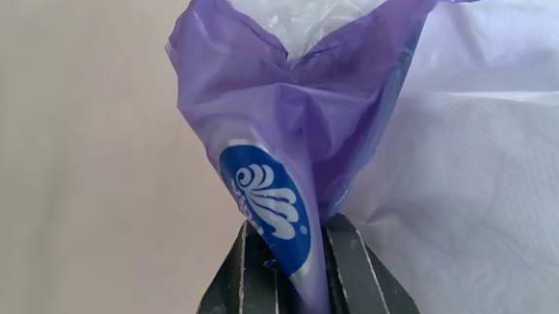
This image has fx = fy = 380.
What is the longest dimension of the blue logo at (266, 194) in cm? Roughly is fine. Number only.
2
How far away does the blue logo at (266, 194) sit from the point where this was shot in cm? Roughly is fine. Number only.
6
